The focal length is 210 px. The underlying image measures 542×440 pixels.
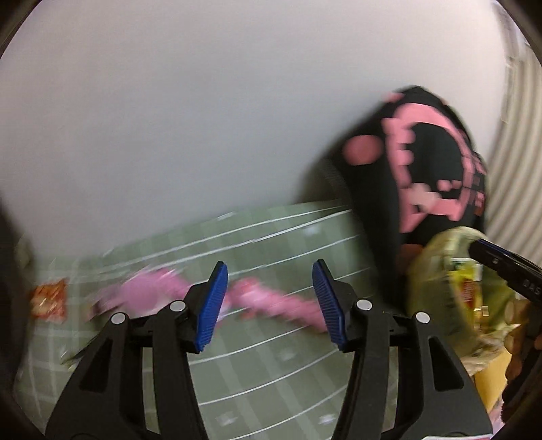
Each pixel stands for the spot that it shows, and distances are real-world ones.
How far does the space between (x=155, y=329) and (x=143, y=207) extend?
192 mm

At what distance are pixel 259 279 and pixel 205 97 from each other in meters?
0.203

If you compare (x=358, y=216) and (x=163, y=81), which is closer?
(x=163, y=81)

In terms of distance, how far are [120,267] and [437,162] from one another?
0.461m

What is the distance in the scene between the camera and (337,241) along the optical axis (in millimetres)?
239

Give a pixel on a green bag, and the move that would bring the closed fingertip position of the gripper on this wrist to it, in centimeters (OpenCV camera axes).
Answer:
[436,280], offset (20.4, 4.1, 5.3)

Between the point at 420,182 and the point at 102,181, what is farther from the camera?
the point at 420,182

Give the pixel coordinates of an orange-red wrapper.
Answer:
(48, 297)

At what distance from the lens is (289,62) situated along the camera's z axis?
162mm

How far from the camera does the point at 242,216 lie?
0.253 m

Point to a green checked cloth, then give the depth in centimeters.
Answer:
(271, 378), 16.2 centimeters

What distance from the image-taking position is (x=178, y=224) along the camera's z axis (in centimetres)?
24.5

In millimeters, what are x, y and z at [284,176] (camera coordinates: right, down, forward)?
(19, -52, 257)

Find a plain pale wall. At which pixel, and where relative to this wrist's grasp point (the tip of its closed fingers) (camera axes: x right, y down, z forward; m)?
(203, 118), offset (-0.063, -0.131, 0.047)

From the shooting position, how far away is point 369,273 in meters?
0.239

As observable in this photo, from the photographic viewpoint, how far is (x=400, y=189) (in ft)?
0.700

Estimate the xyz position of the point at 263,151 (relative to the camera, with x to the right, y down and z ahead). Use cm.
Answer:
(-0.7, -7.5, 22.7)

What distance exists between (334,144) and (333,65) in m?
0.104

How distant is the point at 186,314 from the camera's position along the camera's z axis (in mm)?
72

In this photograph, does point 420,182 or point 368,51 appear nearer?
point 368,51

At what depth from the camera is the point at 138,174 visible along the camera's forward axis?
0.600 feet
